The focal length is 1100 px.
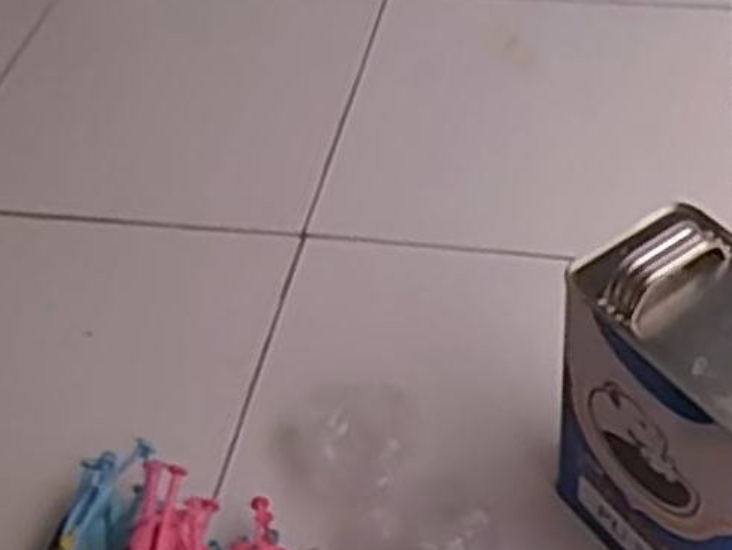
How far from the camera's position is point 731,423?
0.56 metres

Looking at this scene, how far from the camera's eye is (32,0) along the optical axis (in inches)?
49.87

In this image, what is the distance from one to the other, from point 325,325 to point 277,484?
0.16 metres

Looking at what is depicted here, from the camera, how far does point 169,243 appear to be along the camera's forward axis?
997 mm

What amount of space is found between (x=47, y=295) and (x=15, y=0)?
0.45 m

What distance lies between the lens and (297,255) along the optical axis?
3.249ft

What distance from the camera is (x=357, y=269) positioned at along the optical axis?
97.8cm

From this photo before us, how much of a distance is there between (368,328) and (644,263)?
1.139ft

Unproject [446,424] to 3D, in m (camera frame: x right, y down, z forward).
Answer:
(0.064, 0.116, 0.848)

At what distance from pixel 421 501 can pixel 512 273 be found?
0.816 feet

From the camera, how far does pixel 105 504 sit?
0.75 m

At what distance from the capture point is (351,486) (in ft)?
2.60

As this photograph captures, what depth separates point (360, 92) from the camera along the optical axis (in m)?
1.12

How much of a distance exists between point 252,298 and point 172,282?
0.07 meters

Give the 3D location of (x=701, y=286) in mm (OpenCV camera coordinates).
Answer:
(202, 7, 646)

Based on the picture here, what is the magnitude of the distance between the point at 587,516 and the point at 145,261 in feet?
1.47

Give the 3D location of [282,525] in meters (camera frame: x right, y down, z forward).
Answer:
(-0.059, 0.181, 0.803)

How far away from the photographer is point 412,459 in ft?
2.62
